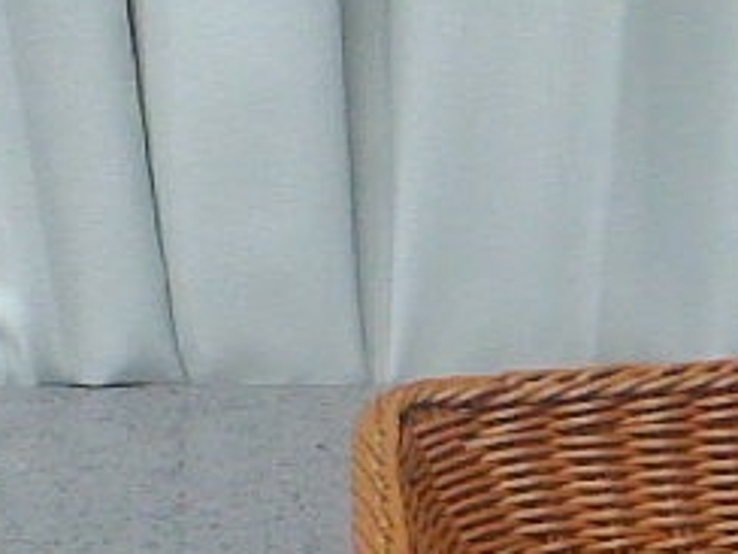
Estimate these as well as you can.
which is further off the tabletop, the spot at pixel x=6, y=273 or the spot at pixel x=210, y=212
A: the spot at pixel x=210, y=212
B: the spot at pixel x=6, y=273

A: the spot at pixel x=210, y=212

